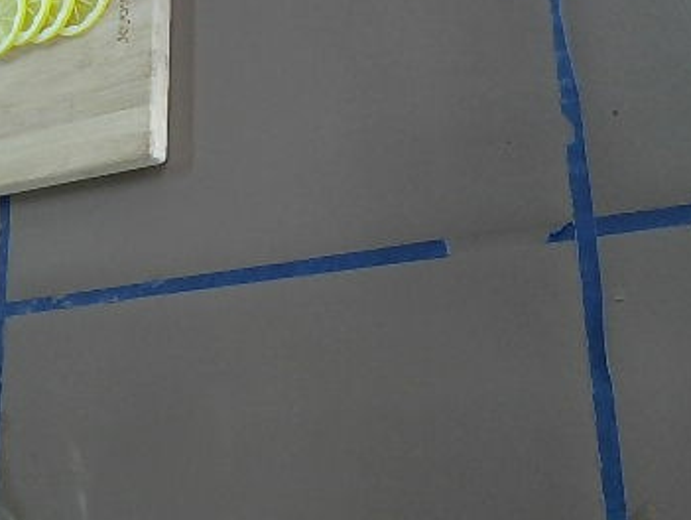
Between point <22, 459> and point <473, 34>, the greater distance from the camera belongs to point <22, 459>.
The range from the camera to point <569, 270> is 46.4 centimeters.
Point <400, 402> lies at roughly 48.8 centimeters from the camera.
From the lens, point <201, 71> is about 58.5 centimeters away.
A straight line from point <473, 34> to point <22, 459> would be 38.8 centimeters long.
